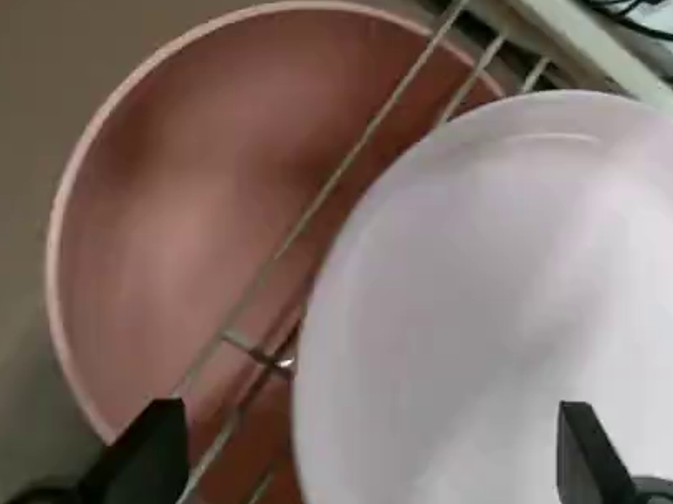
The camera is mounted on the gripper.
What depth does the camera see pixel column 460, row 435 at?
208 millimetres.

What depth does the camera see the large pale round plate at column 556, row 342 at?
215 millimetres.

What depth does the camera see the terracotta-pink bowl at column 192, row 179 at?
314 millimetres.

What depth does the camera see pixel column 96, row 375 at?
242 millimetres.

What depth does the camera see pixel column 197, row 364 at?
224 millimetres.

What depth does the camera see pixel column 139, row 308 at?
300 millimetres.

